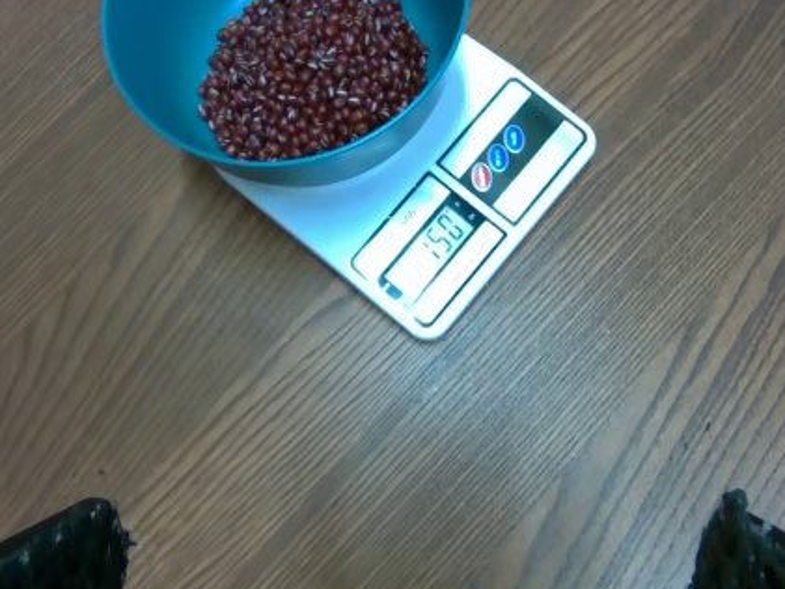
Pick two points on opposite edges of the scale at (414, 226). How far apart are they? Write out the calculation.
Physical span ≈ 15.0 cm
Opposite edges: (326, 261), (496, 56)
Apparent span = sqrt((496 - 326)^2 + (261 - 56)^2) = 266 px
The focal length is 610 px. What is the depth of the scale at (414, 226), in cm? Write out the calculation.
Distance = focal length * physical span / apparent span = 610 * 15.0 / 266 = 34.4 cm
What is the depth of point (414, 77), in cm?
31.2
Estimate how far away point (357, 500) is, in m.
0.320
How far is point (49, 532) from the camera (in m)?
0.079
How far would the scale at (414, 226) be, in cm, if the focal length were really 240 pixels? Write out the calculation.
Distance = focal length * physical span / apparent span = 240 * 15.0 / 266 = 13.5 cm
